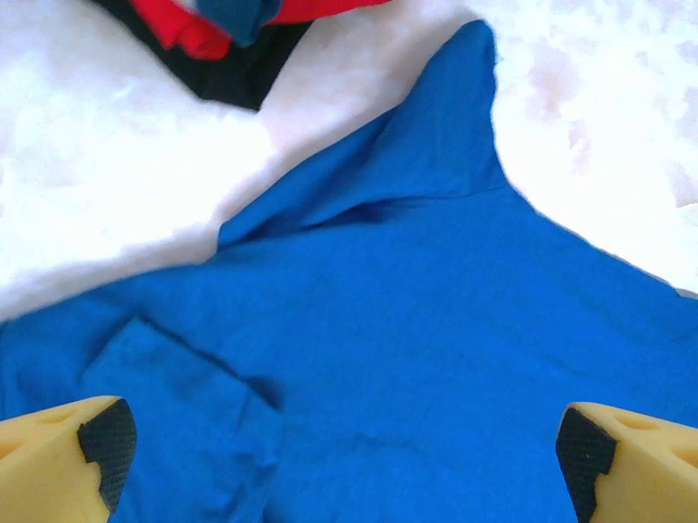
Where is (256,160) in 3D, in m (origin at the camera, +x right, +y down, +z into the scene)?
(-0.050, -0.061, 0.251)

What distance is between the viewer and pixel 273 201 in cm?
24.0

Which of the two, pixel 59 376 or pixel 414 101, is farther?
pixel 414 101

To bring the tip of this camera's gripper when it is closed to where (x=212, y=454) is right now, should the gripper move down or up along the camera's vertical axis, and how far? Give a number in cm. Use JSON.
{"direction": "down", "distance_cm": 7.1}

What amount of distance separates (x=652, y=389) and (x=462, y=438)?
0.478 feet

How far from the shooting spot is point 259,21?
0.634 feet

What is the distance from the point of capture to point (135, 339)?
21.8cm

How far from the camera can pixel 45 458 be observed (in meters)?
0.07

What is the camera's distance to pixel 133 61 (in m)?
0.24

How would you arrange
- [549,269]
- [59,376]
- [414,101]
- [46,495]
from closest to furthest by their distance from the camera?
[46,495], [59,376], [414,101], [549,269]

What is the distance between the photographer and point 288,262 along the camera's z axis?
0.789 feet

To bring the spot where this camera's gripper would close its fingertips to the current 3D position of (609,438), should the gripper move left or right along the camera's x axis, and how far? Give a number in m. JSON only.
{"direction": "right", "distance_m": 0.048}

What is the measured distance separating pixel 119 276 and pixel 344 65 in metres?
0.18

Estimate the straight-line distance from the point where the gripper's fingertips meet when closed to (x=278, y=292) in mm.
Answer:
155

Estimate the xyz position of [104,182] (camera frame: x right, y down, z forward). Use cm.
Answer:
(-13.2, -4.6, 23.6)

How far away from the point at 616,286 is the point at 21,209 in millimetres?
370

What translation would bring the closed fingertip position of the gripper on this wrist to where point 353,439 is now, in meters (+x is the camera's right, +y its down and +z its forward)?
(0.006, 0.071, 0.165)

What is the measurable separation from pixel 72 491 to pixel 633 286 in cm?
33.3

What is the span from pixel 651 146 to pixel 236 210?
29.0 centimetres

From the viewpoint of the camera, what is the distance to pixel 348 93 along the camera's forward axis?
261 millimetres

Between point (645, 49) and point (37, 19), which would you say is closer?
point (37, 19)

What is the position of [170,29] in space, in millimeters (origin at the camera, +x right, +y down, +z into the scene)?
(-79, -109, 196)

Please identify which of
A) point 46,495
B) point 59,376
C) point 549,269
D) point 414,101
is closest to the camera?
point 46,495

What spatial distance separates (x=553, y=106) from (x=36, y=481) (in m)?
0.32

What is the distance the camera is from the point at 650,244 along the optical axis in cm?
30.1

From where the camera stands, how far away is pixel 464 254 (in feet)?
0.89

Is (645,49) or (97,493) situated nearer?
(97,493)
